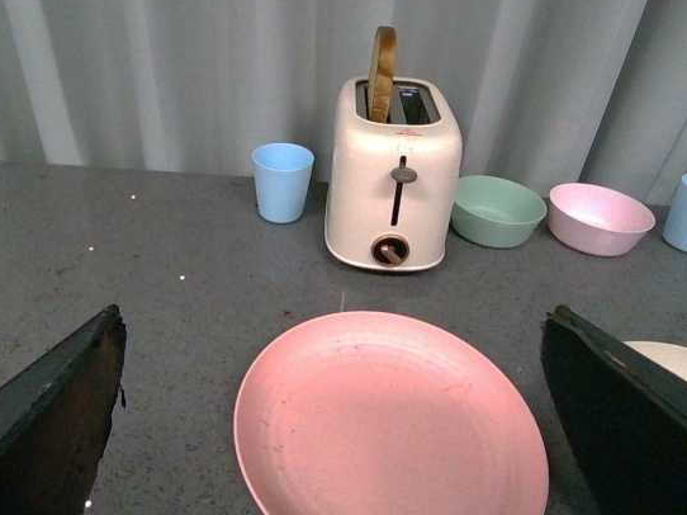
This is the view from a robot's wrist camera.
### What's the actual width across the toaster? No need to be exact.
Maybe 12 centimetres.

### How much distance separates the camera from the toaster? No need to be exact.
About 48 centimetres from the camera.

